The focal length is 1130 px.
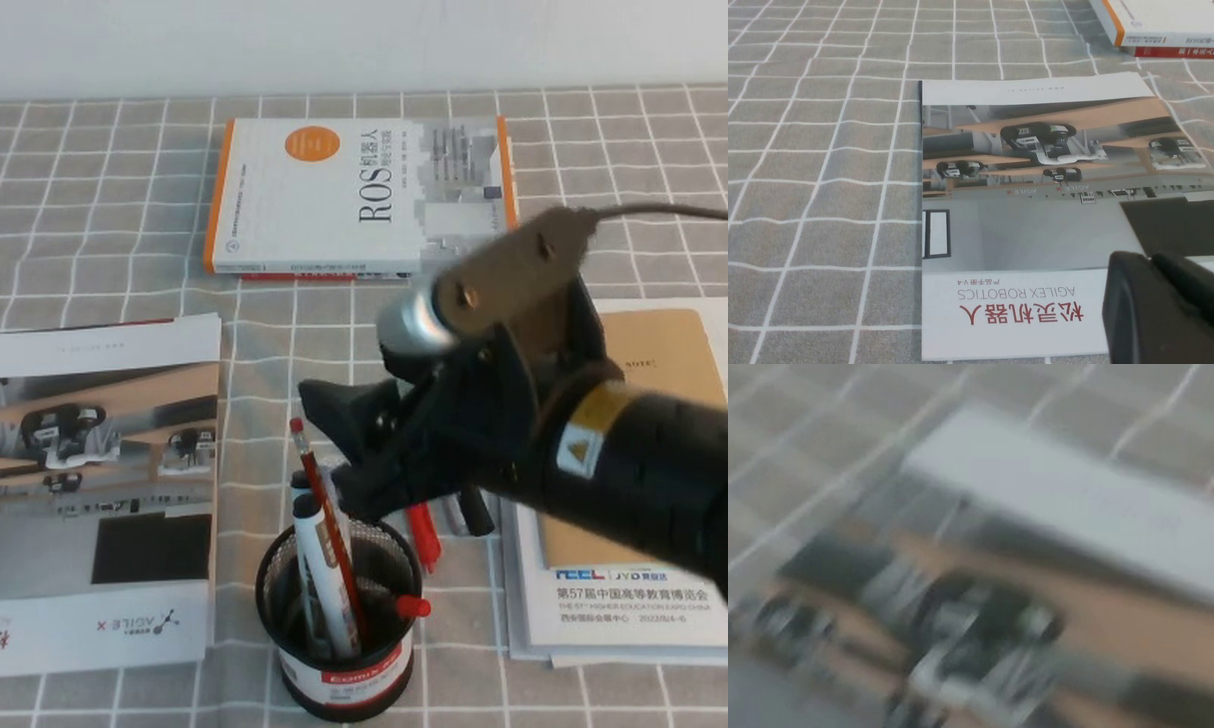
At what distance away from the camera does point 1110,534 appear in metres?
0.46

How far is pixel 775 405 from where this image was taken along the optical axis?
58.2cm

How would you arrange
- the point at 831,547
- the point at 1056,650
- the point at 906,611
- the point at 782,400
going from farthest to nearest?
1. the point at 782,400
2. the point at 831,547
3. the point at 906,611
4. the point at 1056,650

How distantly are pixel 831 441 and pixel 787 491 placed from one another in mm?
38

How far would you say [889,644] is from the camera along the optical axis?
17.38 inches

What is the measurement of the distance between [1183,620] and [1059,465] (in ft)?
0.37

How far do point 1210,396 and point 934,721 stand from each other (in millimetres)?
210

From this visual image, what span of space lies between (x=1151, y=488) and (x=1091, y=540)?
0.04 m

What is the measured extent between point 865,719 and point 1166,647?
114 mm

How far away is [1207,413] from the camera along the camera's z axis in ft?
1.67

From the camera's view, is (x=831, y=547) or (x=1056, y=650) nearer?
(x=1056, y=650)

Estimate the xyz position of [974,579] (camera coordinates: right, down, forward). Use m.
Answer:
(0.001, 0.014, 0.460)

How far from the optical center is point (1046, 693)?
40.7cm

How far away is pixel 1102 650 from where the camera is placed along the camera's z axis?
0.42 meters

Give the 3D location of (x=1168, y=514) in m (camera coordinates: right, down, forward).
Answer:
(0.081, -0.013, 0.465)

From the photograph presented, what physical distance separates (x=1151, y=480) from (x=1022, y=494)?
5.6cm

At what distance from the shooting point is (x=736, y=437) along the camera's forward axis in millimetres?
568

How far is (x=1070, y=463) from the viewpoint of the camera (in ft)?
1.65

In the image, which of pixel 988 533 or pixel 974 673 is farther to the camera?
pixel 988 533

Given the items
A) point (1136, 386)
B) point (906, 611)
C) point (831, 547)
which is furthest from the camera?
point (1136, 386)

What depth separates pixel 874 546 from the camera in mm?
488

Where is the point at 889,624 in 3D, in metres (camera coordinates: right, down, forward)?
(-0.032, 0.031, 0.450)

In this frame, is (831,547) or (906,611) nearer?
(906,611)
